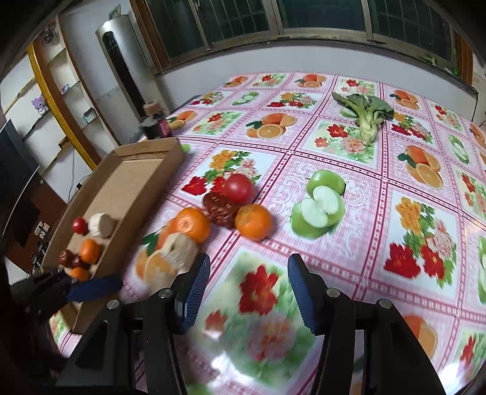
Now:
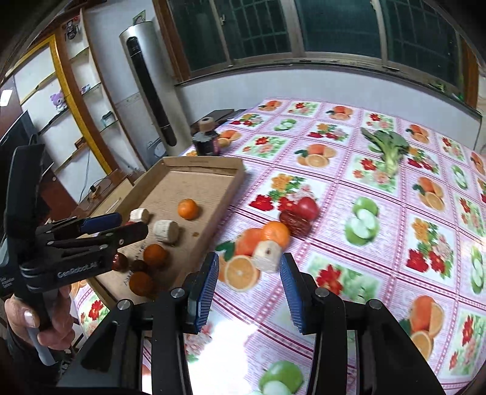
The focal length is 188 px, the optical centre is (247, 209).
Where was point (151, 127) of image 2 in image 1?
[133, 118]
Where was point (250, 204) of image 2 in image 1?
[183, 188]
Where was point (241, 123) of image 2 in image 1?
[201, 102]
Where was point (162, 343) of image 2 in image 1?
on the gripper
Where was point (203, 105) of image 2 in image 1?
[183, 91]
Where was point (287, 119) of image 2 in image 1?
[249, 93]
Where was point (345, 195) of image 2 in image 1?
[298, 168]
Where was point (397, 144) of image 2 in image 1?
[377, 108]
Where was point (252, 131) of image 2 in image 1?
[209, 108]
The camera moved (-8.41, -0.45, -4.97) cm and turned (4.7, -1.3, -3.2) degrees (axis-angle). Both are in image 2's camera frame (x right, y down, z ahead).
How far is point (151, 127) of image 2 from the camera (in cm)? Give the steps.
Match in image 1: (133, 118)
Lens distortion: too large to triangulate
Depth ~ 186.7 cm
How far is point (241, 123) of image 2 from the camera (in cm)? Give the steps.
Match in image 1: (201, 102)
Lens distortion: too large to triangulate
Depth ~ 51.6 cm
